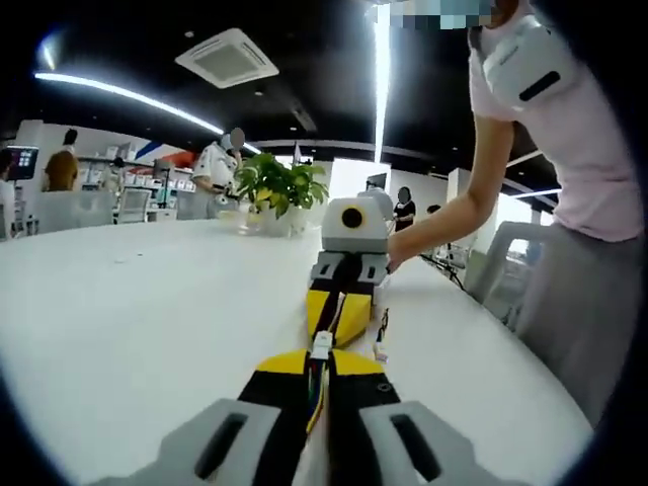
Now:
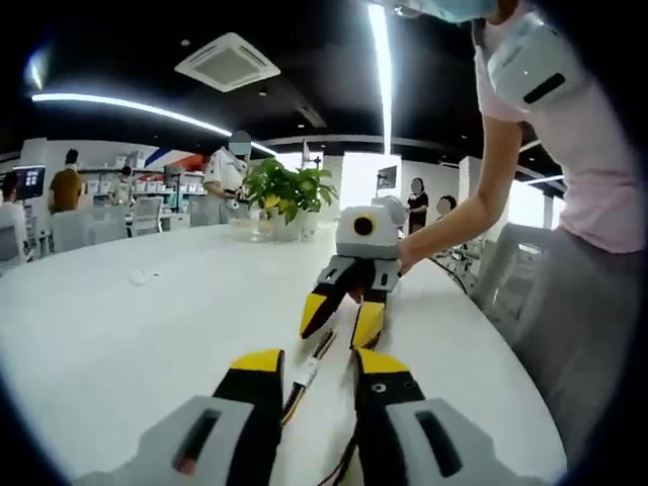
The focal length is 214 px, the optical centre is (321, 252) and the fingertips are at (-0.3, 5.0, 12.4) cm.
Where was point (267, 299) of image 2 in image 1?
[256, 288]
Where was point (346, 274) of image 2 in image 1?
[338, 270]
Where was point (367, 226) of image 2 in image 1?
[356, 217]
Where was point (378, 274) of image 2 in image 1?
[365, 268]
